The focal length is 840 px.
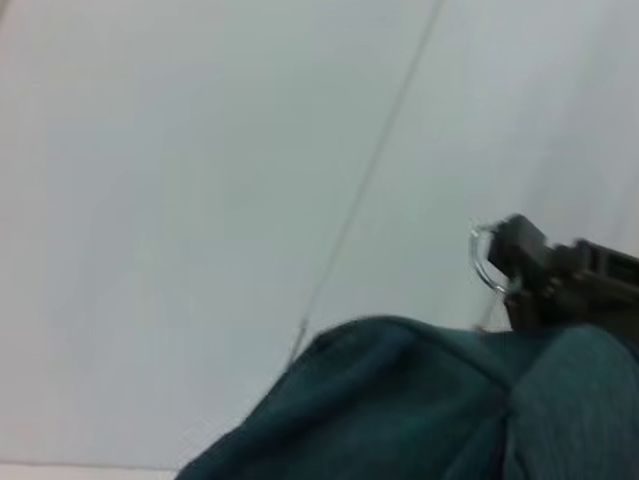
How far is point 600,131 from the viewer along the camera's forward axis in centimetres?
106.5

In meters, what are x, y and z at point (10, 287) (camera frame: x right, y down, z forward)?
(-0.182, 0.028, 0.500)

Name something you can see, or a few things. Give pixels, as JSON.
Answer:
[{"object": "bag", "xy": [452, 441]}]

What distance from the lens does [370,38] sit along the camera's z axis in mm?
667

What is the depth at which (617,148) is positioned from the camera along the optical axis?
3.679ft

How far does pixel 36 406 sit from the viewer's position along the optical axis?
0.545m

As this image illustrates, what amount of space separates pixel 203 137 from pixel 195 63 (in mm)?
52

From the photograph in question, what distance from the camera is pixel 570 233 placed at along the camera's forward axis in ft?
3.609

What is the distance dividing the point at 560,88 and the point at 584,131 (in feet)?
0.346

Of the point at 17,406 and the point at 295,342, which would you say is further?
the point at 295,342

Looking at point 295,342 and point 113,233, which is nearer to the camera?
point 113,233

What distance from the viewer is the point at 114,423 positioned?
602 millimetres

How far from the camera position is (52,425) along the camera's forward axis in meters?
0.558

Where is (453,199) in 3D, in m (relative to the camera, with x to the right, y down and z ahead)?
(0.135, -0.041, 0.853)

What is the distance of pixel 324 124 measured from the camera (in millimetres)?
661

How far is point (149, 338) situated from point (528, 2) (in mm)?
498

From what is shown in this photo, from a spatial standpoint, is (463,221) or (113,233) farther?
(463,221)

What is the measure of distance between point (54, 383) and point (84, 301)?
0.057 metres
